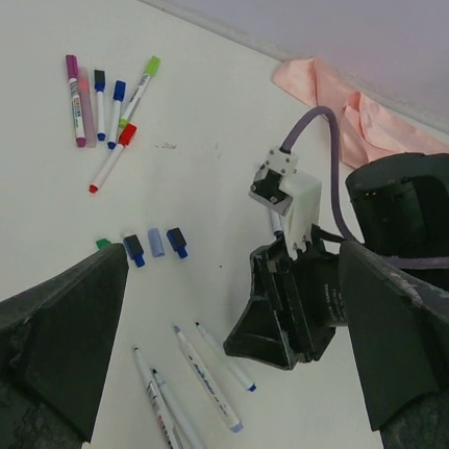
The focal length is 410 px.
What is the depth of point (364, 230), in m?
0.277
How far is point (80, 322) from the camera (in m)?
0.104
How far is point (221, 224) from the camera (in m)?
0.485
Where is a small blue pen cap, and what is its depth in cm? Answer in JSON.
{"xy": [119, 92], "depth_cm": 51.9}
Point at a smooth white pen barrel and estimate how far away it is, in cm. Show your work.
Position in the image: (234, 368)
Endpoints: (196, 323), (254, 390)
Span in the image = sqrt((254 - 196)^2 + (390 - 323)^2) = 89 px
Real span: about 8.6 cm
Depth = focal length * real span / span in the image = 410 * 8.6 / 89 = 39.6 cm
